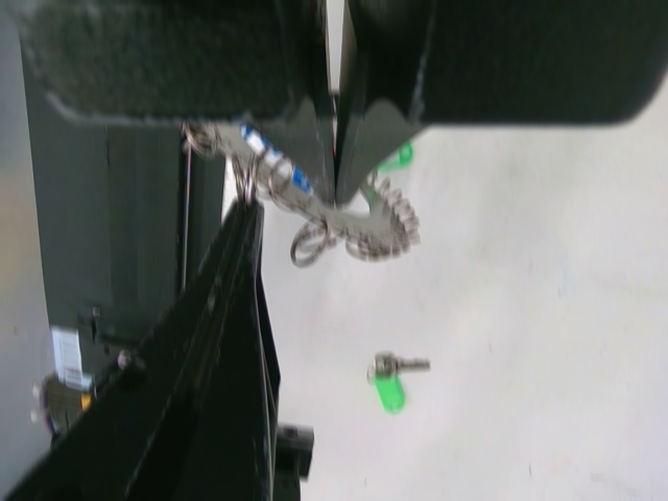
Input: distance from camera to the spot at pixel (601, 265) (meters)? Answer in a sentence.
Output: That's 0.336 m.
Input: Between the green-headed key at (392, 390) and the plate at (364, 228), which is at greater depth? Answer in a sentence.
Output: The green-headed key is the farther one.
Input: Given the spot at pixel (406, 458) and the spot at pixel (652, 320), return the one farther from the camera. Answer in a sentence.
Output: I'd go with the spot at pixel (406, 458).
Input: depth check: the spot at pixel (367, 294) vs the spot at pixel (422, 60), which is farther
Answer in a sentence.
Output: The spot at pixel (367, 294) is further.
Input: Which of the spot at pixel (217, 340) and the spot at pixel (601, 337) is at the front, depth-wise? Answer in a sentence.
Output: The spot at pixel (217, 340) is closer to the camera.
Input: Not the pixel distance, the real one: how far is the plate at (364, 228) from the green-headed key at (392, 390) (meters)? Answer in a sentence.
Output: My estimate is 0.248 m.
